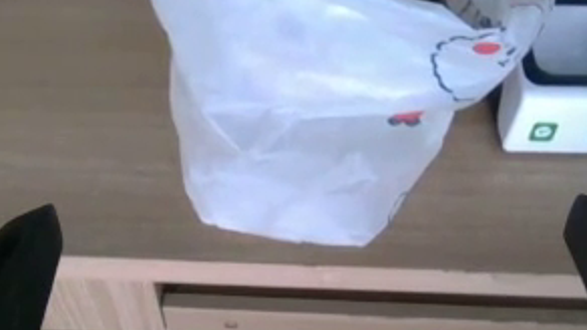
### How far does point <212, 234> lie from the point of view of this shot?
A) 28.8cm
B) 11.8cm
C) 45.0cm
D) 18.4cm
C

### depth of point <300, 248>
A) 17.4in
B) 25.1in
A

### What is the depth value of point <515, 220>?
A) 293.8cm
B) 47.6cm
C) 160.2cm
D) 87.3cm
B

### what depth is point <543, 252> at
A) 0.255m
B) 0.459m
B

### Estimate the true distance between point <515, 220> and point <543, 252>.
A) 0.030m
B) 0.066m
A

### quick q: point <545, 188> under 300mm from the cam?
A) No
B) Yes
A

